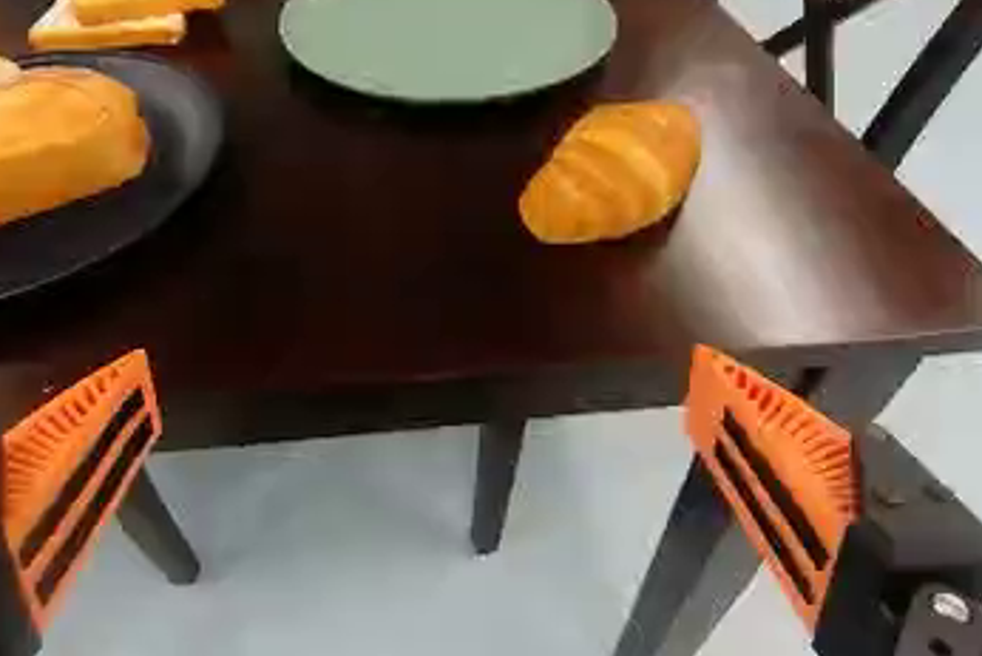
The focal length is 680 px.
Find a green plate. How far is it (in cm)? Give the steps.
Position in the image: (444, 35)
Opposite edges: (279, 29), (617, 29)
Size in pixels = 617 − 279 = 338 px
Real size ≈ 25.0 cm
Depth = focal length × real size / size in pixels = 680 × 25.0 / 338 = 50.3 cm
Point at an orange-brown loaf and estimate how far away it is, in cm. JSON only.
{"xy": [4, 160], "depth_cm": 32.9}
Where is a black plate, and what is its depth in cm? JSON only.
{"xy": [183, 166], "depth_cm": 38.8}
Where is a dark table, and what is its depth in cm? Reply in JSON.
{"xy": [339, 279], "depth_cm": 33.1}
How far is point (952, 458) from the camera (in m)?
1.06
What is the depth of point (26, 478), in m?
0.13
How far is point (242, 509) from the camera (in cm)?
98.2
